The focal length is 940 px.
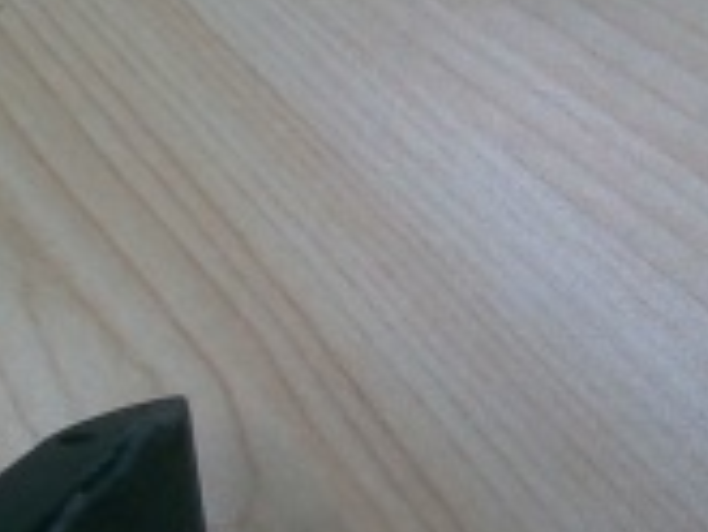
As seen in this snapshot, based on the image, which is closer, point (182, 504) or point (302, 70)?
point (182, 504)

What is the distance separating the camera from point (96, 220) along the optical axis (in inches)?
5.12

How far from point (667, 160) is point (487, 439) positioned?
45 mm

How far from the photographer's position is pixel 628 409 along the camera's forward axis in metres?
0.101

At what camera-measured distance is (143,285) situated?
0.404ft

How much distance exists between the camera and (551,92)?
0.421 feet

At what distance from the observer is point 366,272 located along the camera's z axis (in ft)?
0.388

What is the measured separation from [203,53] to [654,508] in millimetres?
90

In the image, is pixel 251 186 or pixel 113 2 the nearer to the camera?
pixel 251 186

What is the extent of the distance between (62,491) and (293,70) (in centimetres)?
8.1

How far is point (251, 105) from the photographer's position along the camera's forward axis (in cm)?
13.7

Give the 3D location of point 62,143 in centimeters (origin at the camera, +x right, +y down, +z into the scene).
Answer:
(-3.8, -1.6, 13.8)

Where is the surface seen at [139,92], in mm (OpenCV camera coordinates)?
(-28, -24, 141)

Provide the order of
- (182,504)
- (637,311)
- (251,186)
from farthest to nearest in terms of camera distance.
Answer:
(251,186) > (637,311) > (182,504)

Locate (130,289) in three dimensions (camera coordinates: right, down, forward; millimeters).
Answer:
(-26, 3, 123)

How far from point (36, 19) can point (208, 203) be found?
4.5 centimetres

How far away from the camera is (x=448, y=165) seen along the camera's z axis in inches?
4.92

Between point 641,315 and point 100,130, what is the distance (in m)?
0.077

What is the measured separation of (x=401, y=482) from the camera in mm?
102

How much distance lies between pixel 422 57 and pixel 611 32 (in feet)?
0.089

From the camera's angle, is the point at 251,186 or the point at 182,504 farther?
the point at 251,186

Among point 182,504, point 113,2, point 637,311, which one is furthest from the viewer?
point 113,2

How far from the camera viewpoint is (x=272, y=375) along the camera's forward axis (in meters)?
0.113
